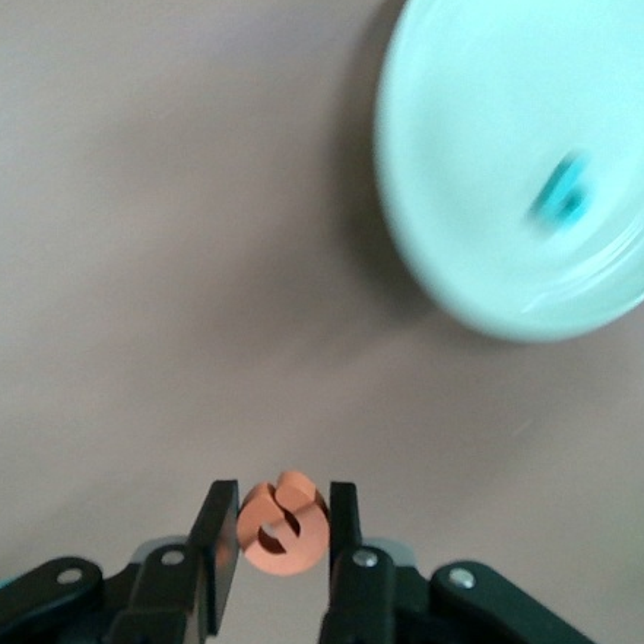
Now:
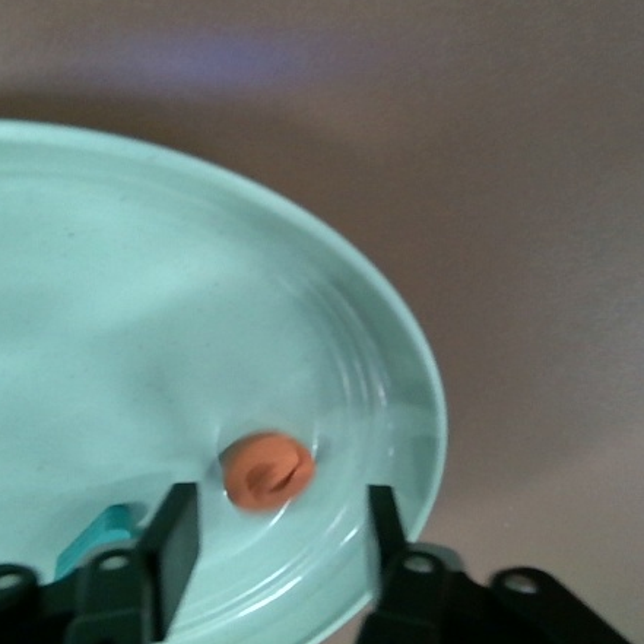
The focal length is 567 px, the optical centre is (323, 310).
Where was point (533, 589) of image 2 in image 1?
on the gripper
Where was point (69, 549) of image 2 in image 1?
[542, 192]
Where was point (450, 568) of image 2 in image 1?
on the gripper
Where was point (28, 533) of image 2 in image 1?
[523, 177]
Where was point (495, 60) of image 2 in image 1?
out of view
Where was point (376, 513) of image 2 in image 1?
on the gripper
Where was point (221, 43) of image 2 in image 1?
out of view
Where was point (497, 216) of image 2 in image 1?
out of view
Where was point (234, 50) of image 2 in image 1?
out of view
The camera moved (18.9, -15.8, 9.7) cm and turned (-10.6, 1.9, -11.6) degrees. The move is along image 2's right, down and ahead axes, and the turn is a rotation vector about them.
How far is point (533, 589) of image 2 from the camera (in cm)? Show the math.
Same point in image 1: it moves with the camera, so can't triangulate
Depth ≈ 10.4 cm
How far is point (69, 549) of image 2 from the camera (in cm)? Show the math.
Same point in image 1: (542, 192)
Lens distortion: small
Without the rotation = (542, 192) rotated by (10.6, -1.9, 11.6) degrees = (562, 128)
Parallax in x = 562 - 69 = 493 px
Pixels from centre = 562 - 323 = 239 px
Depth = (focal length * move right - pixels from centre * move ahead) / parallax = (567 * 18.9 - 239 * 9.7) / 493 = (10716.3 - 2318.3) / 493 = 8398 / 493 = 17.0 cm
